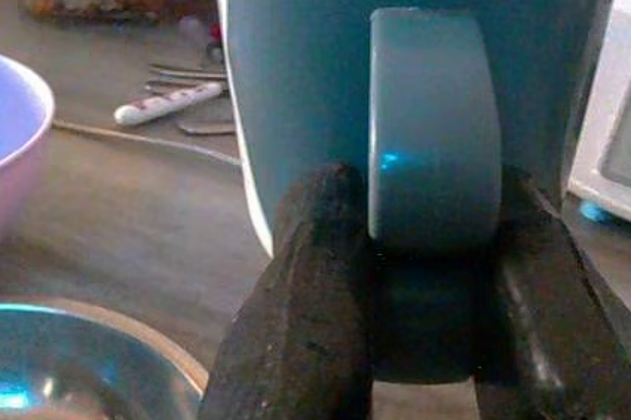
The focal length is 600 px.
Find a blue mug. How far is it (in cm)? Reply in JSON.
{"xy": [414, 0], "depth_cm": 8.6}
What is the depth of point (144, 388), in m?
0.161
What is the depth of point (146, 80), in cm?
40.6
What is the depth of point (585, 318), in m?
0.062
